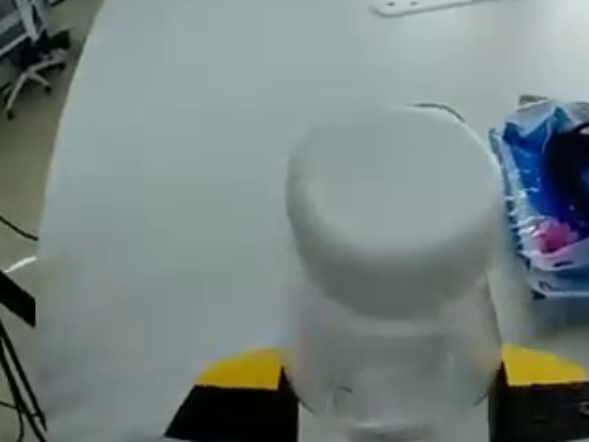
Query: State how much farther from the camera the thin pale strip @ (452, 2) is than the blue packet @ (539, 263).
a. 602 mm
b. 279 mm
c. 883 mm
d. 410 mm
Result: b. 279 mm
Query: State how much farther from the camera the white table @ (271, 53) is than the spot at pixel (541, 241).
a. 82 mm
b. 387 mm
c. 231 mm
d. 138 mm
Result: c. 231 mm
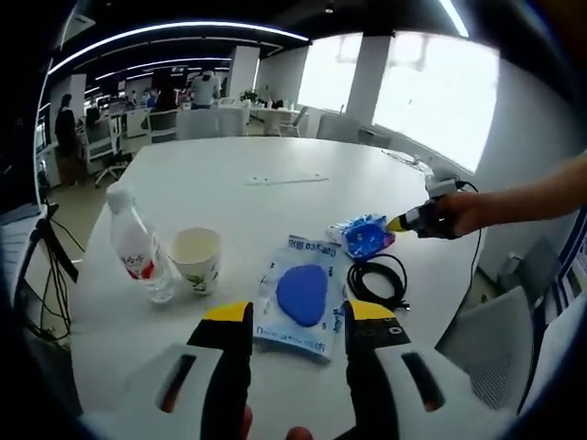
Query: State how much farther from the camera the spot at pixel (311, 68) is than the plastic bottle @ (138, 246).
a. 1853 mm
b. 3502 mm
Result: b. 3502 mm
